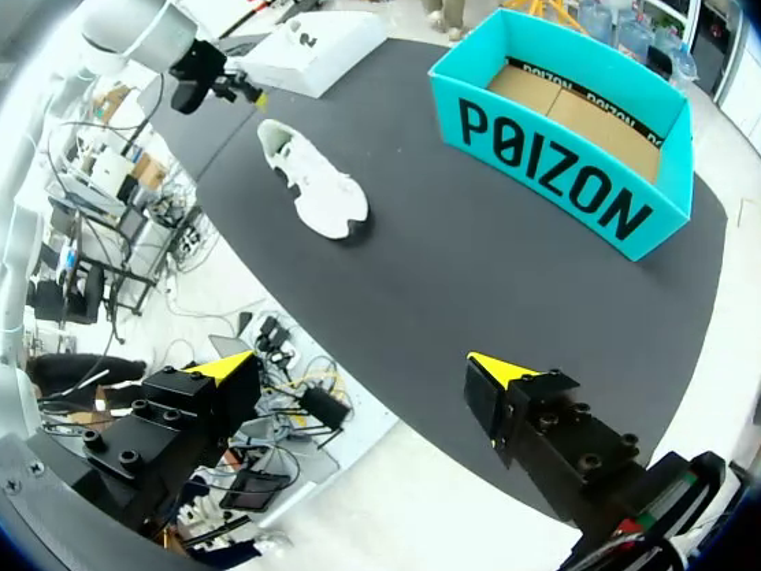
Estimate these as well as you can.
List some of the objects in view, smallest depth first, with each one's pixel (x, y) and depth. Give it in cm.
- white sneaker: [327, 200], 44.6 cm
- white box: [307, 54], 76.2 cm
- cardboard box: [151, 173], 217.4 cm

